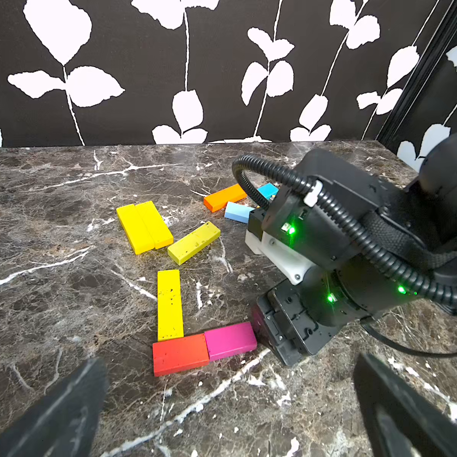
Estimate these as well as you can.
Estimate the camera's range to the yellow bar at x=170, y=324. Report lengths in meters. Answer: It's roughly 0.305 m from the lens.
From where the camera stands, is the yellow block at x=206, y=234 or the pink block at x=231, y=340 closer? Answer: The pink block sits closer.
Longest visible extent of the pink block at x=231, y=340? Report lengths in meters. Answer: Estimated 0.059 m.
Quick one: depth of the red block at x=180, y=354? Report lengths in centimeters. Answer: Depth: 28.3 cm.
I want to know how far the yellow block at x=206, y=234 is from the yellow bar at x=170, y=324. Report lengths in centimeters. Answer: About 15.1 cm, straight-line.
